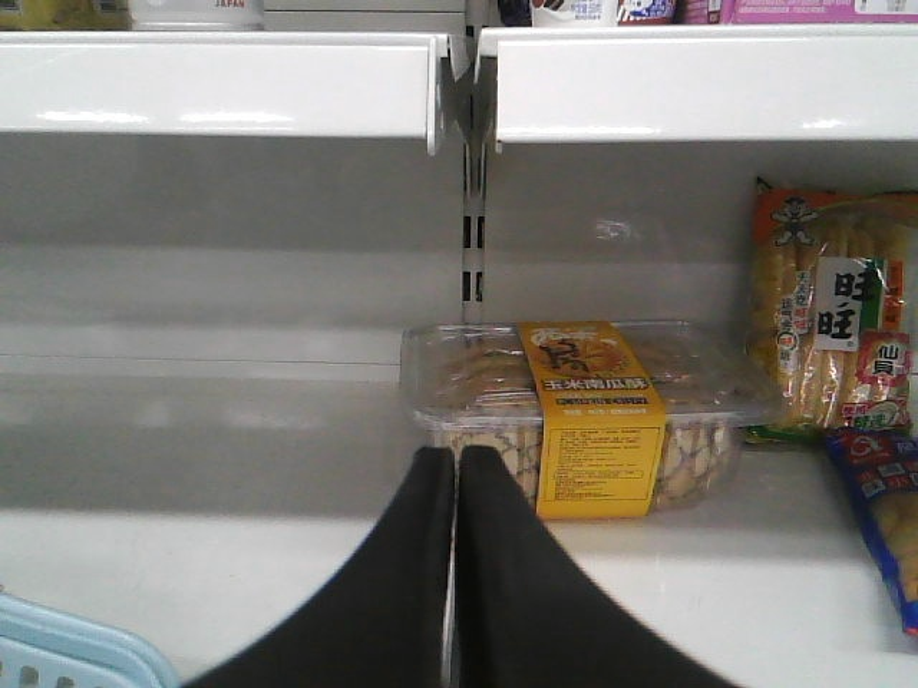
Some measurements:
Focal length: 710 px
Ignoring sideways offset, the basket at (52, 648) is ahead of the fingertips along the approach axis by 13.8 cm.
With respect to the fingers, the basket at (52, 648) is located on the left.
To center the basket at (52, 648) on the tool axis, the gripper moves 17.4 cm to the left and 17.3 cm down.
